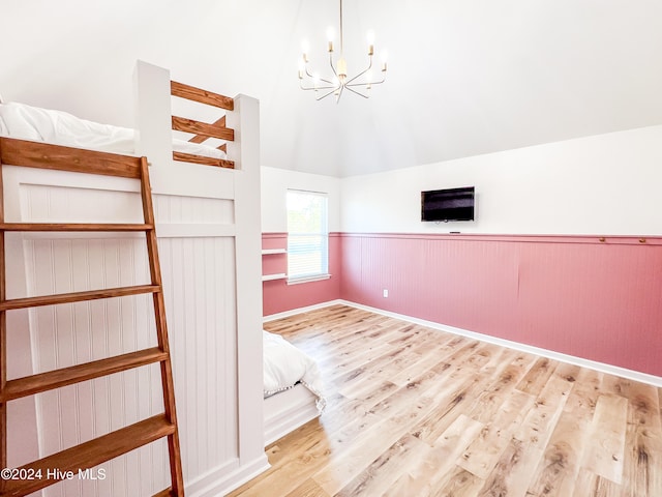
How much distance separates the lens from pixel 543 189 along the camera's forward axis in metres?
3.08

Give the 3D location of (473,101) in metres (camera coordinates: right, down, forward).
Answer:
(1.48, -1.52, 2.96)

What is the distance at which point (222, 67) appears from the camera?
2.69 meters

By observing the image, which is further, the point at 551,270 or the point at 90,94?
the point at 551,270

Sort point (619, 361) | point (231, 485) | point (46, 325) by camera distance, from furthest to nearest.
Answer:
point (619, 361) → point (231, 485) → point (46, 325)

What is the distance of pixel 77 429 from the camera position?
114cm

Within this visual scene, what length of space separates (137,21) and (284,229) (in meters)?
2.77

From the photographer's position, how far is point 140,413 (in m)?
1.28

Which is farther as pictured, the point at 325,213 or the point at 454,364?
the point at 325,213

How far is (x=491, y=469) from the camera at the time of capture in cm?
165

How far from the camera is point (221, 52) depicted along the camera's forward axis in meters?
2.58

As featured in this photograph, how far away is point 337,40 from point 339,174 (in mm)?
2200

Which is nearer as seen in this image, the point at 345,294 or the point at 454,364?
the point at 454,364

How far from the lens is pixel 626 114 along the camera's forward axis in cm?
252

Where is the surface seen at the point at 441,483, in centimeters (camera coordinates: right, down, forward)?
(61, 129, 157)

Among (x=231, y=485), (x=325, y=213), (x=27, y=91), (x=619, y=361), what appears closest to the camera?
(x=231, y=485)

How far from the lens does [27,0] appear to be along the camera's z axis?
5.79 ft

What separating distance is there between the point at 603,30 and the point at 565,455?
2957mm

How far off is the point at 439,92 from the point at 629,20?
1.39 metres

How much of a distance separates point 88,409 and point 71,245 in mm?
670

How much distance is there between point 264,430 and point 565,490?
1.71 metres

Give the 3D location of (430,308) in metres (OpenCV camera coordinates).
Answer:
(1.41, 0.84, 4.03)

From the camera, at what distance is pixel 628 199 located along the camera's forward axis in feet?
8.64
